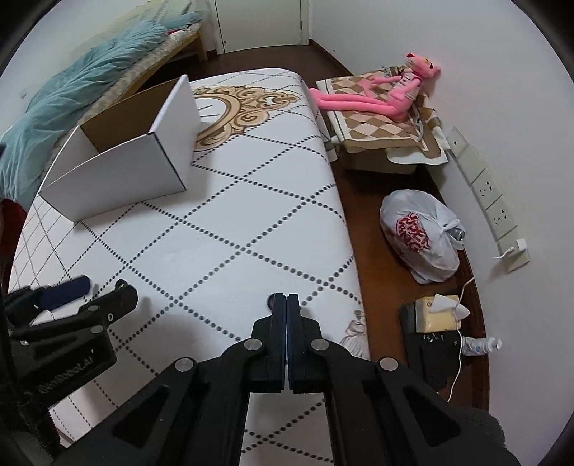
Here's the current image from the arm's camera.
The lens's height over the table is 14.5 centimetres.
